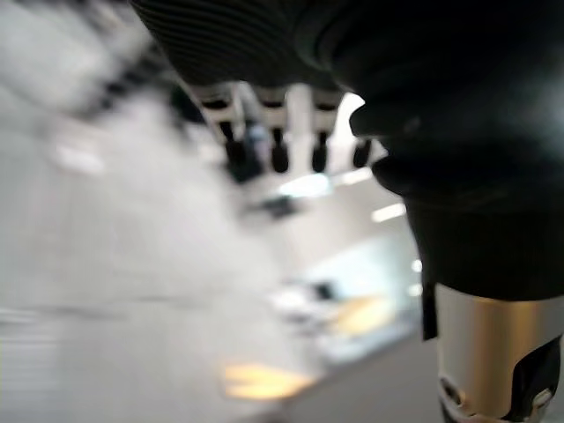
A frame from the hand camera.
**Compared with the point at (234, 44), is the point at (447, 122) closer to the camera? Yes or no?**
Yes.

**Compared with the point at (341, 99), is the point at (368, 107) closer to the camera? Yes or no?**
Yes.

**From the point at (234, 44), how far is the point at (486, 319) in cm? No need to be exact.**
About 11 centimeters.

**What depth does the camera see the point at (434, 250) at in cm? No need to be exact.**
About 8 centimeters.

